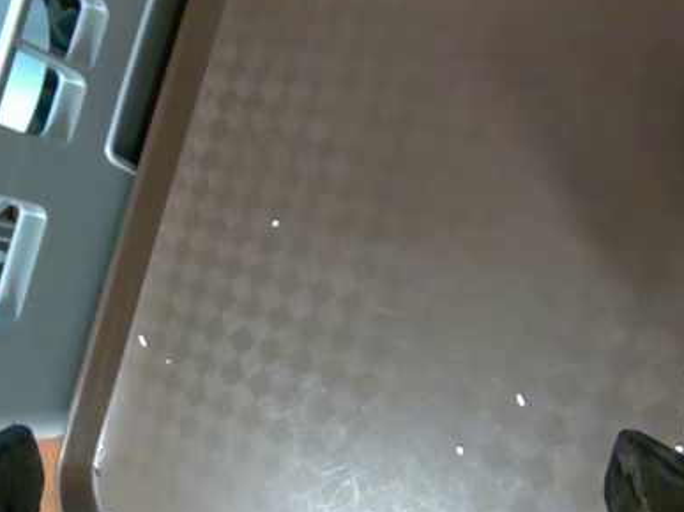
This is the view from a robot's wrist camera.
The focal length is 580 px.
1. Checking: how far is the surface at (253,205) from my camera right now, in centimeters? Digits only.
30.0
2. Checking: how far is the surface at (543,150) from my camera right now, in centimeters? Digits only.
24.6
3. camera to the surface at (299,509) distance pls
Measure in centimeters. Digits only.
26.7
